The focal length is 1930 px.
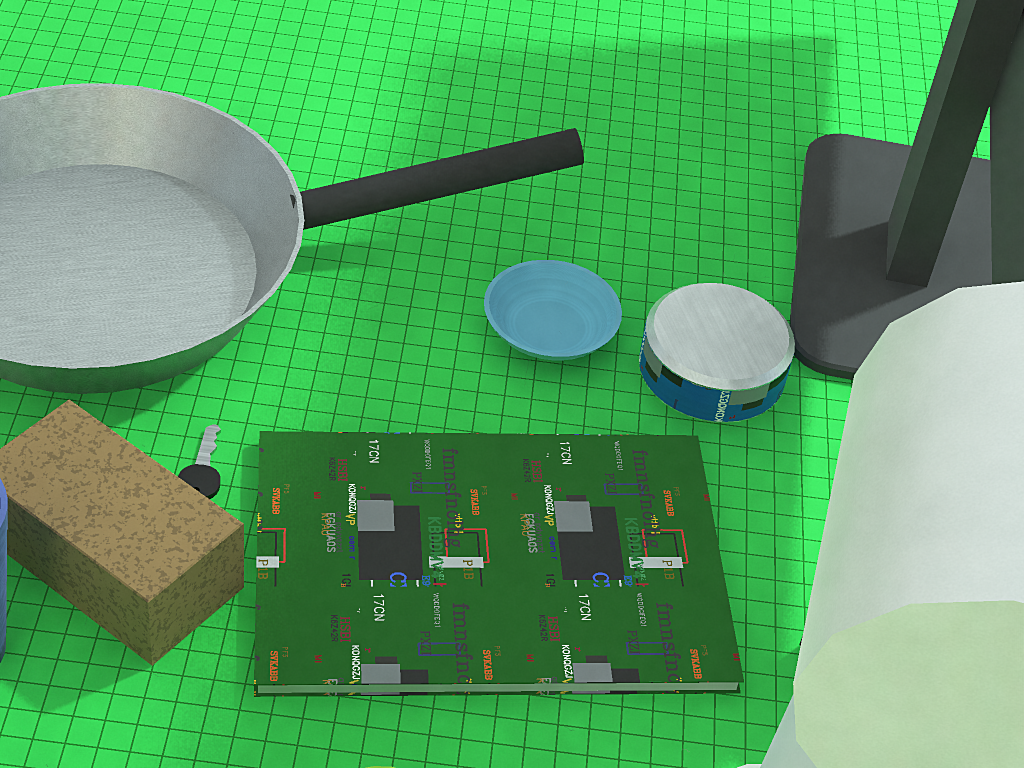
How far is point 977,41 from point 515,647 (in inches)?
16.14

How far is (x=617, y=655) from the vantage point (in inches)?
37.50

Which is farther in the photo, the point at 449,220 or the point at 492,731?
the point at 449,220

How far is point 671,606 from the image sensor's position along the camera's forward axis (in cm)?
97.7

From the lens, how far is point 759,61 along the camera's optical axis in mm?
1323

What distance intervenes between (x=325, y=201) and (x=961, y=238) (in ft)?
1.302

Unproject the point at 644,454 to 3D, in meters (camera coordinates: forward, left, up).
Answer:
(1.047, -0.072, -0.038)

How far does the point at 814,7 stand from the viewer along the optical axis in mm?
1374

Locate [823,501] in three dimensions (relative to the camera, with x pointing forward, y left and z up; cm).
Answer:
(105.0, -17.0, -6.4)

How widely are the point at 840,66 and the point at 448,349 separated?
39.9cm

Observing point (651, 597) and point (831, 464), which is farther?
point (831, 464)

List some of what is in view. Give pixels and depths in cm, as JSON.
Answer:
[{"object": "key", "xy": [202, 466], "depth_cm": 102.0}, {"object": "bowl", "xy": [552, 309], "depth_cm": 112.8}]

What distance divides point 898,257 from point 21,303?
1.682 feet

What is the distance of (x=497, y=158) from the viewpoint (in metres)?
1.122

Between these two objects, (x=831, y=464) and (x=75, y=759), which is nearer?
(x=75, y=759)

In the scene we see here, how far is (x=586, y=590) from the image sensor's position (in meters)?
0.979

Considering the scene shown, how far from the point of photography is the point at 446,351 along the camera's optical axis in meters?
1.101

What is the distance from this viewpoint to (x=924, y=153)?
1.103 metres
